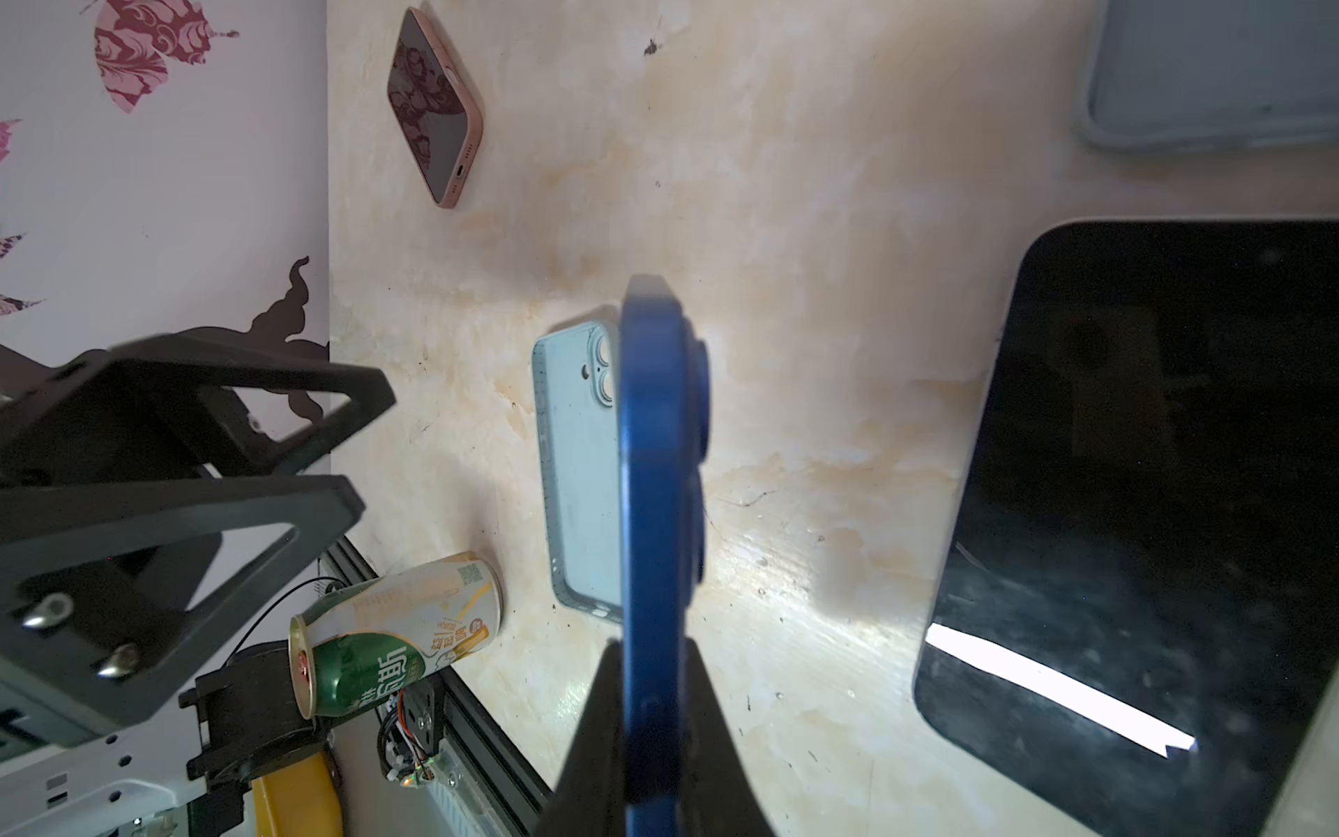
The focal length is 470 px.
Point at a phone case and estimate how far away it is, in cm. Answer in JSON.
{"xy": [574, 361], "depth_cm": 27.1}
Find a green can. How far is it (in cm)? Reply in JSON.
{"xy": [397, 626], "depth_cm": 28.4}
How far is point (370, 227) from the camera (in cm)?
48.8
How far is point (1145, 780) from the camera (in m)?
0.117
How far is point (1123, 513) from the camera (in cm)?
11.7
